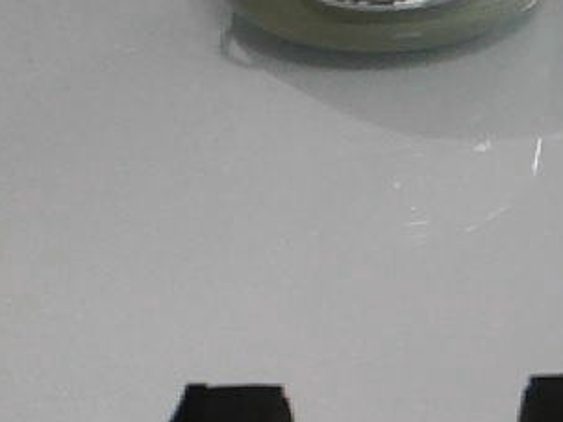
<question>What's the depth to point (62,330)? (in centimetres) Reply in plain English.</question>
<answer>The distance from the camera to point (62,330) comes out to 42.6 cm.</answer>
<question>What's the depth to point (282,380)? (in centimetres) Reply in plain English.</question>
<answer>The distance from the camera to point (282,380) comes out to 38.0 cm.</answer>
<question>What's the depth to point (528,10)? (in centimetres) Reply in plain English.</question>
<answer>The distance from the camera to point (528,10) comes out to 62.8 cm.</answer>
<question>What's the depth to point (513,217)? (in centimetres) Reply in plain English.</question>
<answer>The distance from the camera to point (513,217) comes out to 44.7 cm.</answer>
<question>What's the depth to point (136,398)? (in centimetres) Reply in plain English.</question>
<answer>The distance from the camera to point (136,398) comes out to 38.7 cm.</answer>
